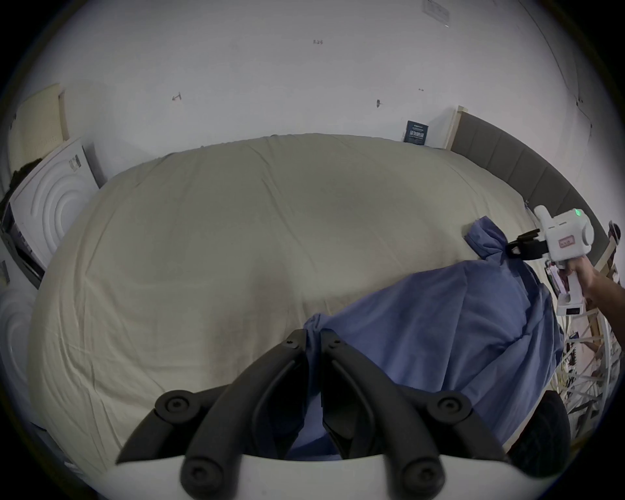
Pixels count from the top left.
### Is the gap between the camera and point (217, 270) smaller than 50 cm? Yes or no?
Yes

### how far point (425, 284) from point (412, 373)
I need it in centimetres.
11 cm

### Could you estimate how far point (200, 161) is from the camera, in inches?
19 in

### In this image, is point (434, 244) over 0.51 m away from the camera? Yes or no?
No

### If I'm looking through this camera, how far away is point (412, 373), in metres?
0.13 m

